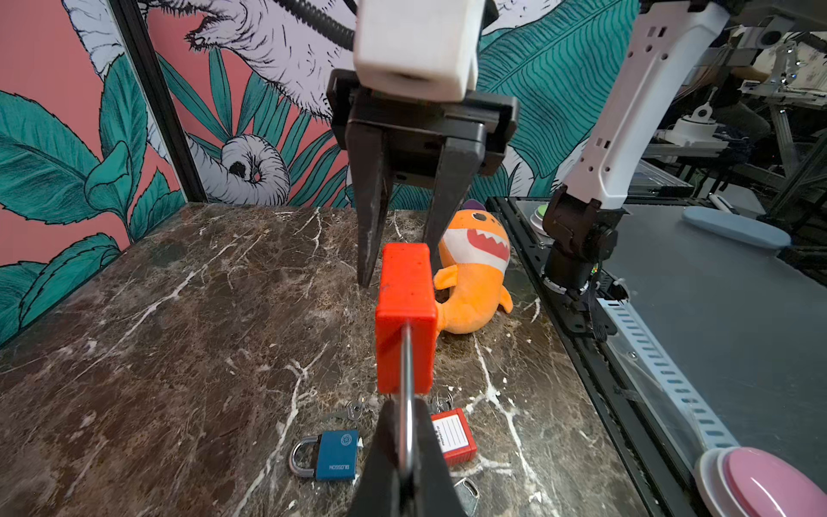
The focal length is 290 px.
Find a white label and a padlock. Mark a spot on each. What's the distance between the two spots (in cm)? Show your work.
White label: pixel (449, 429), depth ≈ 28.0 cm
Padlock: pixel (337, 442), depth ≈ 27.3 cm
Difference in the image plane ≈ 10.7 cm
Depth difference = 28.0 − 27.3 = 0.7 cm
Total distance = √(difference in the image plane² + depth difference²) = √(10.7² + 0.7²) = 10.7 cm
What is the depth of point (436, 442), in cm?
7.3
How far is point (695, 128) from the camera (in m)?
1.005
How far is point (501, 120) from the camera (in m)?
0.154
